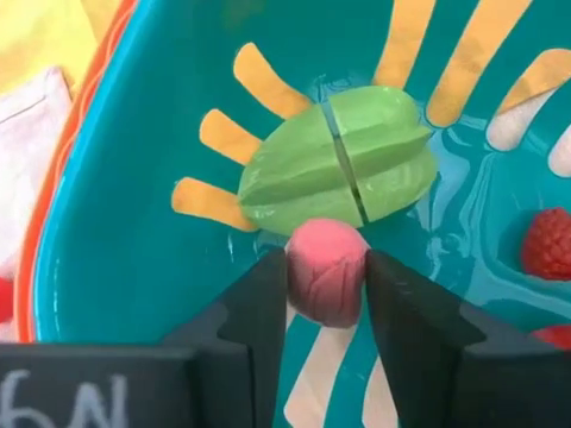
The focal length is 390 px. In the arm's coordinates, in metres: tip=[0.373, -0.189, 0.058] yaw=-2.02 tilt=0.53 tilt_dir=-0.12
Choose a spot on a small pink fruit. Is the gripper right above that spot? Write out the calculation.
Small pink fruit: at (326, 269)
Where the gripper would land: (323, 279)
Offset right in the picture ≈ 0.002 m
Offset up in the picture ≈ 0.003 m
Picture right, in the arm's axes = (cos(yaw), sin(yaw)) = (cos(-2.02), sin(-2.02)) = (-0.434, -0.901)
Picture up, in the arm's axes = (-sin(yaw), cos(yaw)) = (0.901, -0.434)
Move = offset right × picture right + offset up × picture up = 0.002 × (-0.434, -0.901) + 0.003 × (0.901, -0.434) = (0.002, -0.003) m
Goal = tip + move = (0.373, -0.189) + (0.002, -0.003) = (0.375, -0.192) m
Distance to move = √(0.002² + (-0.003)²) = 0.004 m
Lined up (within 0.02 m)? 0.004 < 0.02, so yes
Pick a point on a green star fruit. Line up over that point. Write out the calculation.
Green star fruit: at (339, 176)
Where the gripper would land: (323, 279)
Offset right in the picture ≈ 0.004 m
Offset up in the picture ≈ 0.036 m
Picture right, in the arm's axes = (cos(yaw), sin(yaw)) = (cos(-2.02), sin(-2.02)) = (-0.434, -0.901)
Picture up, in the arm's axes = (-sin(yaw), cos(yaw)) = (0.901, -0.434)
Move = offset right × picture right + offset up × picture up = 0.004 × (-0.434, -0.901) + 0.036 × (0.901, -0.434) = (0.031, -0.019) m
Goal = tip + move = (0.373, -0.189) + (0.031, -0.019) = (0.404, -0.208) m
Distance to move = √(0.031² + (-0.019)²) = 0.036 m
Lined up before the move (within 0.02 m)? 0.036 ≥ 0.02, so no
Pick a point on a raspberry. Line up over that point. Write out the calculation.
Raspberry: at (557, 244)
Where the gripper would land: (323, 279)
Offset right in the picture ≈ 0.085 m
Offset up in the picture ≈ 0.012 m
Picture right, in the arm's axes = (cos(yaw), sin(yaw)) = (cos(-2.02), sin(-2.02)) = (-0.434, -0.901)
Picture up, in the arm's axes = (-sin(yaw), cos(yaw)) = (0.901, -0.434)
Move = offset right × picture right + offset up × picture up = 0.085 × (-0.434, -0.901) + 0.012 × (0.901, -0.434) = (-0.026, -0.082) m
Goal = tip + move = (0.373, -0.189) + (-0.026, -0.082) = (0.347, -0.271) m
Distance to move = √((-0.026)² + (-0.082)²) = 0.086 m
Lined up before the move (within 0.02 m)? 0.086 ≥ 0.02, so no
